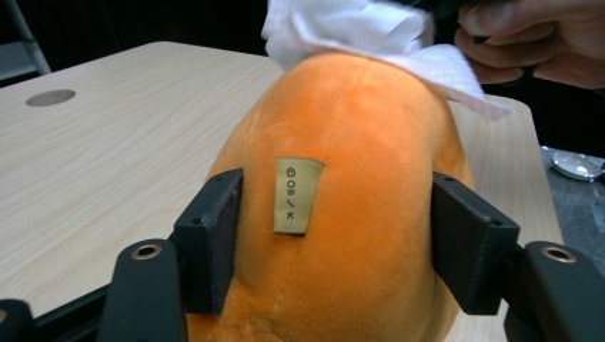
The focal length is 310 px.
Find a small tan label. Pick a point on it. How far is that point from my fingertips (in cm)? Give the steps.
Where the fingertips would meet: at (328, 191), depth ≈ 11.4 cm
Small tan label: at (297, 194), depth ≈ 7.6 cm
Ahead = object depth - fingertip depth = 7.6 - 11.4 = -3.8 cm
Right of the fingertips ≈ -1.1 cm
Down from the fingertips ≈ -0.2 cm
Straight-line distance = sqrt(ahead^2 + right^2 + down^2) = sqrt((-3.8)^2 + (-1.1)^2 + (-0.2)^2) = 4.0 cm
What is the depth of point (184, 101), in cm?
35.9
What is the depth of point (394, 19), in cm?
11.9
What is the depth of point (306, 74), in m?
0.095
